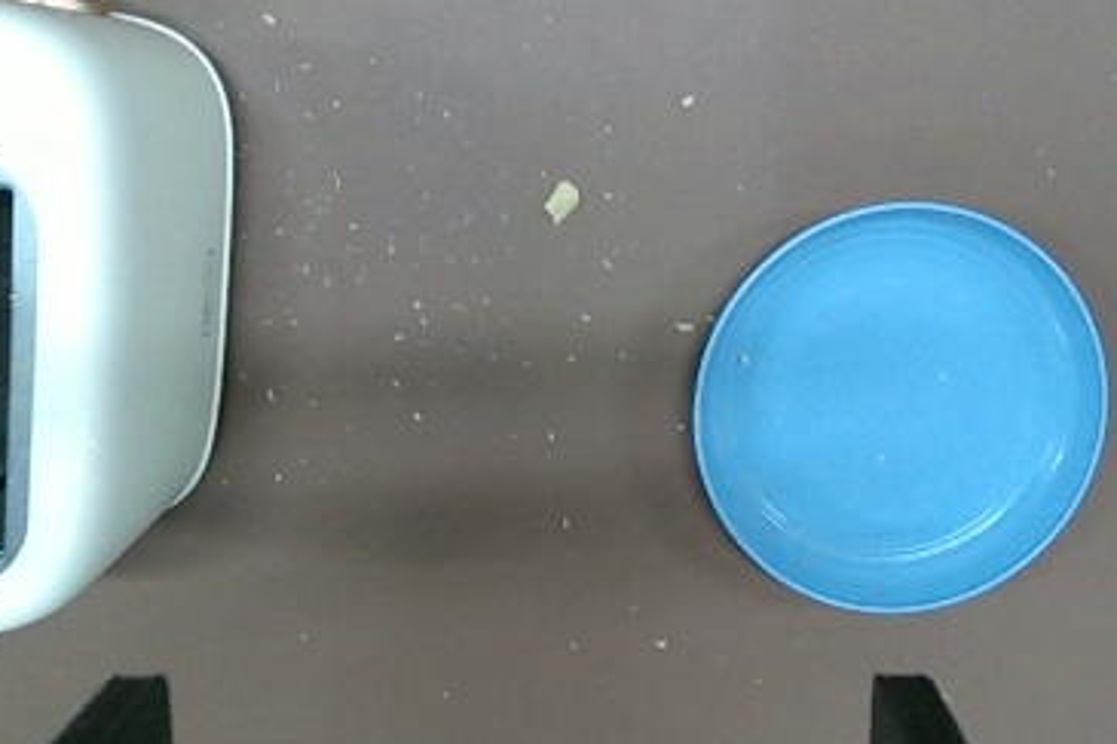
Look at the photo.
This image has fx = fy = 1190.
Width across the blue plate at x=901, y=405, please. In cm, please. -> around 19.9 cm
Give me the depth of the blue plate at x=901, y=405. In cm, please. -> around 57.5 cm
